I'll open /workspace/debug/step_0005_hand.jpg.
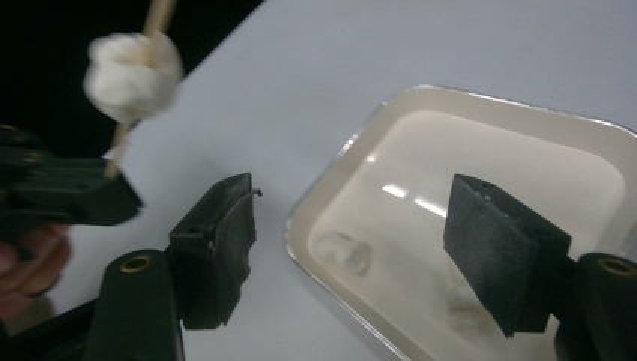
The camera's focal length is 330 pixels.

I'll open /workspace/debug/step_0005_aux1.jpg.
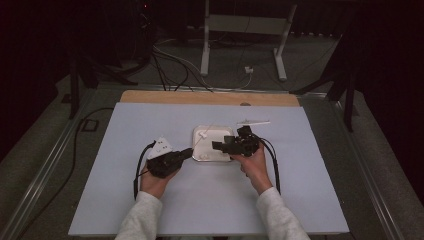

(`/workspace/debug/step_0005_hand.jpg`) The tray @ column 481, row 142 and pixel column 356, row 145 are 0.08 metres apart.
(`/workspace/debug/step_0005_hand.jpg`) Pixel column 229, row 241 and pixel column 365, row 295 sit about 0.12 metres from each other.
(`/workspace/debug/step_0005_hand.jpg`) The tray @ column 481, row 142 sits 0.20 metres from the camera.
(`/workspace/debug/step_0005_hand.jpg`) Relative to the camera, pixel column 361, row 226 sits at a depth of 0.21 metres.
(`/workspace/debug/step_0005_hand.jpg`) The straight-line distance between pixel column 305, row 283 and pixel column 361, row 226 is 0.05 metres.
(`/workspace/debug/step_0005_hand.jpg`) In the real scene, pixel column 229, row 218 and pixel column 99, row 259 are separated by 0.30 metres, point to point.
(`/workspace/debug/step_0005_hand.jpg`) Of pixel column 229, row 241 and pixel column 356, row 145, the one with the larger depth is pixel column 356, row 145.
